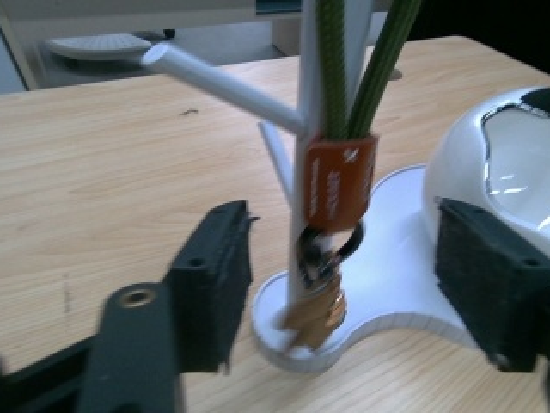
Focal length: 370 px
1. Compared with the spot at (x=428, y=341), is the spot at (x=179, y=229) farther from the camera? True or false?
True.
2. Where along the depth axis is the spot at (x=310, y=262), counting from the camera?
5.6 inches.
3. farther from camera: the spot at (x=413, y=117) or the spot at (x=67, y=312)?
The spot at (x=413, y=117).
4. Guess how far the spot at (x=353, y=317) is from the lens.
8.3 inches.
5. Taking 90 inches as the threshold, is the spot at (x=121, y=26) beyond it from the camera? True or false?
False.
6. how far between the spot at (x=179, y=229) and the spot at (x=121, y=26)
53.3 inches.
